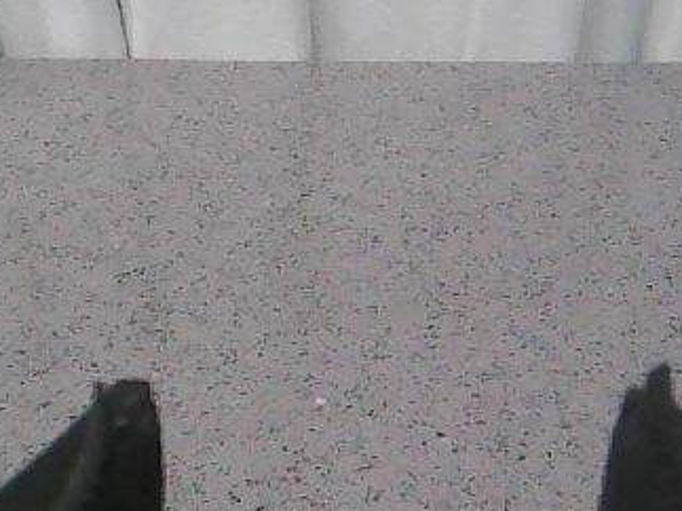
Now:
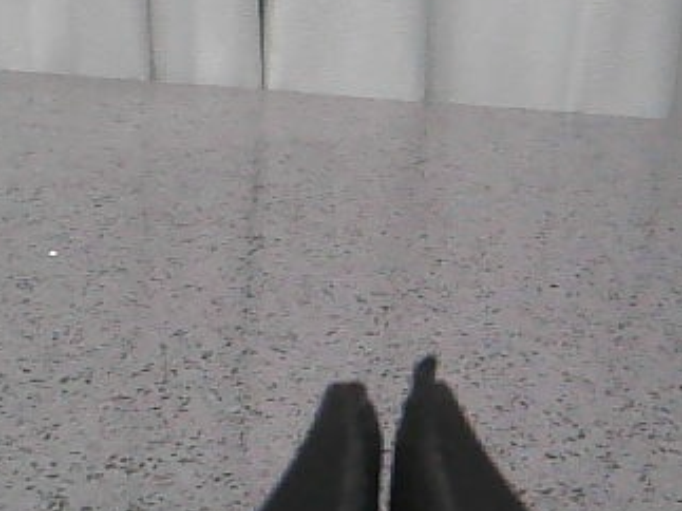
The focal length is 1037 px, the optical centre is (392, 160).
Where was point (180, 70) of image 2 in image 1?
[30, 43]
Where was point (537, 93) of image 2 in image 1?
[434, 40]
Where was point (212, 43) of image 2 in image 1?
[62, 14]
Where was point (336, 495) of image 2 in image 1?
on the gripper
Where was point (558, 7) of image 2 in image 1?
out of view
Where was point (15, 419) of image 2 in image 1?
out of view
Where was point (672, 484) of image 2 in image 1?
out of view
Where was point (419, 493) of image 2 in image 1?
on the gripper
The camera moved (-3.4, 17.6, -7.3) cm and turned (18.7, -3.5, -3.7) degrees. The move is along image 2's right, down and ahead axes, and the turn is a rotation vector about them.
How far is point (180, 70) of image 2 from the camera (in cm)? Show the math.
Match in image 1: (30, 43)
Lens distortion: small
Without the rotation = (30, 43) rotated by (-18.7, 3.5, 3.7) degrees = (93, 363)
Shift in y = 363 - 70 = 293 px
Pixels from centre = 363 - 160 = 203 px
Depth = (focal length × move down - pixels from centre × move ahead) / shift = (1037 × 17.6 - 203 × (-7.3)) / 293 = (18251.2 - (-1481.9)) / 293 = 19733.1 / 293 = 67.3 cm
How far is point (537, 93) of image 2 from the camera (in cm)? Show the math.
Match in image 1: (434, 40)
Lens distortion: small
Without the rotation = (434, 40) rotated by (-18.7, 3.5, 3.7) degrees = (496, 388)
Shift in y = 388 - 93 = 295 px
Pixels from centre = 388 - 160 = 228 px
Depth = (focal length × move down - pixels from centre × move ahead) / shift = (1037 × 17.6 - 228 × (-7.3)) / 295 = (18251.2 - (-1664.4)) / 295 = 19915.6 / 295 = 67.5 cm
